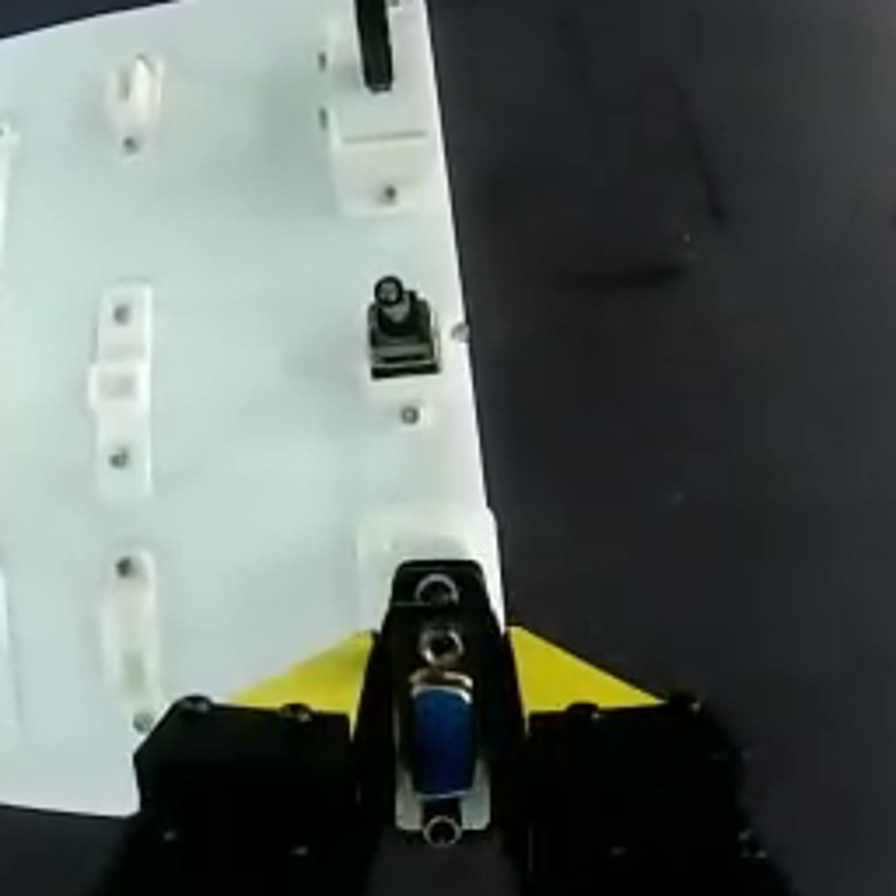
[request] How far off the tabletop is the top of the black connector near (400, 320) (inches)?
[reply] It reaches 1.3 inches.
